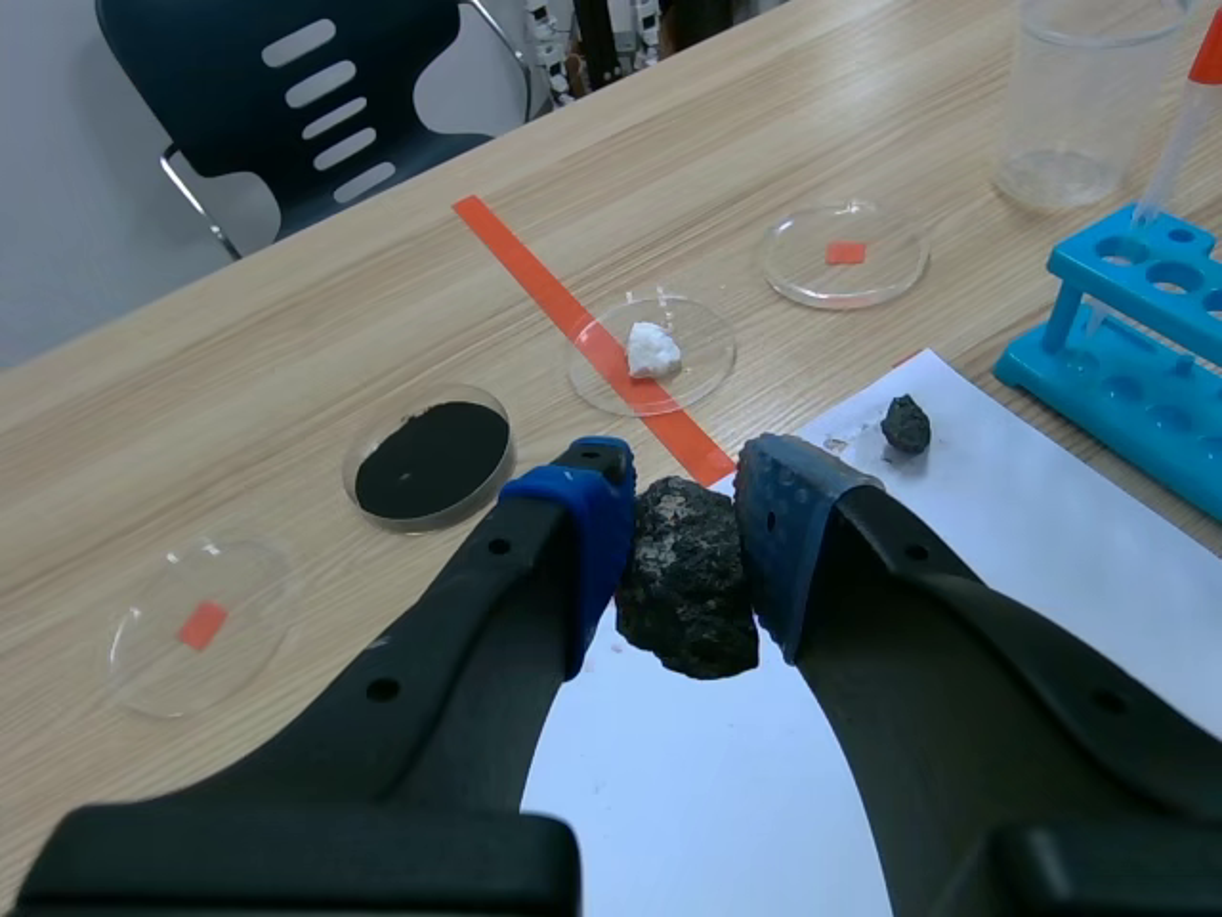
Q1. To pick up the dark rough mineral at [680, 597], how wide is it across? Measure in inches. Number only.
A1. 1

Q2. Which one is deeper in the image, the paper or the dark rough mineral at [680, 597]?
A2. paper

